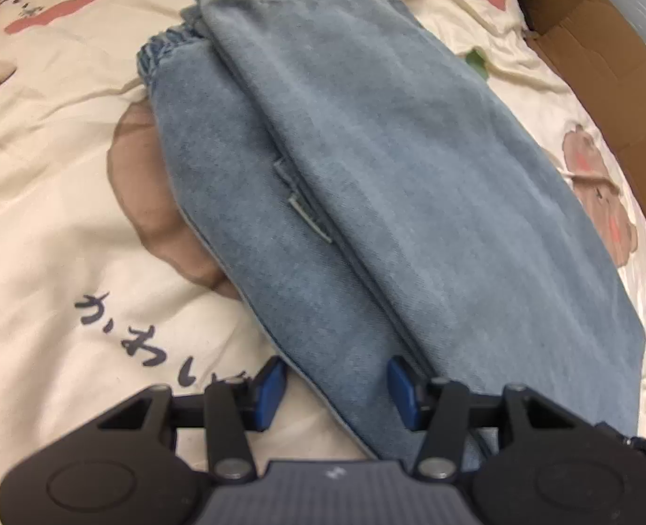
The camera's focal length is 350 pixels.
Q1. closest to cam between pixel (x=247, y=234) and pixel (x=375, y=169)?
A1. pixel (x=247, y=234)

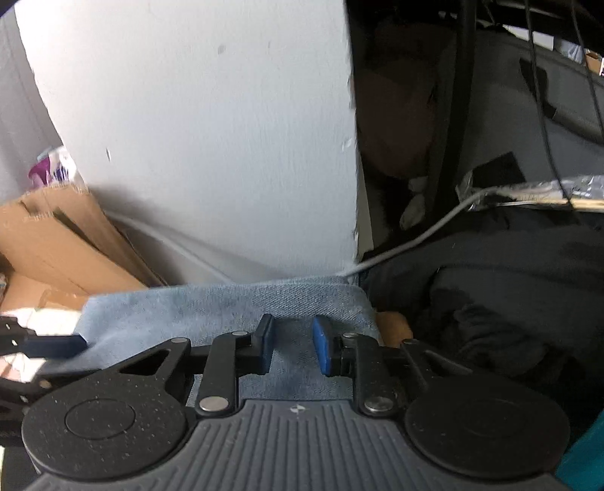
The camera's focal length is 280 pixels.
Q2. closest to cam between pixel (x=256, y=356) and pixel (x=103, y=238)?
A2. pixel (x=256, y=356)

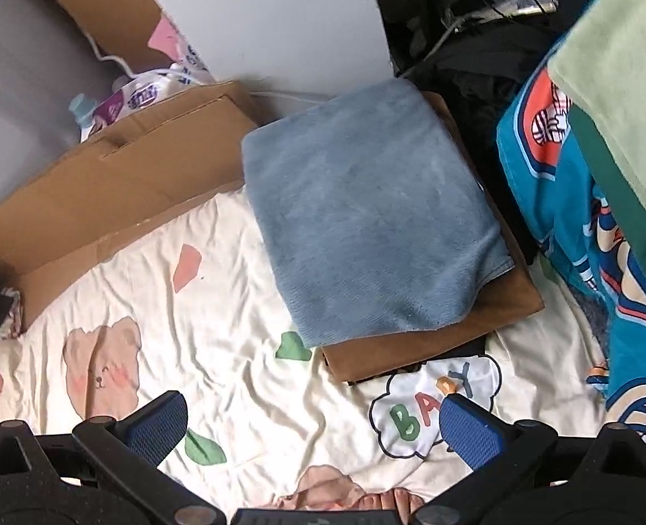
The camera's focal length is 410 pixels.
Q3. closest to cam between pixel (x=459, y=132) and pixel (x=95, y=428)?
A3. pixel (x=95, y=428)

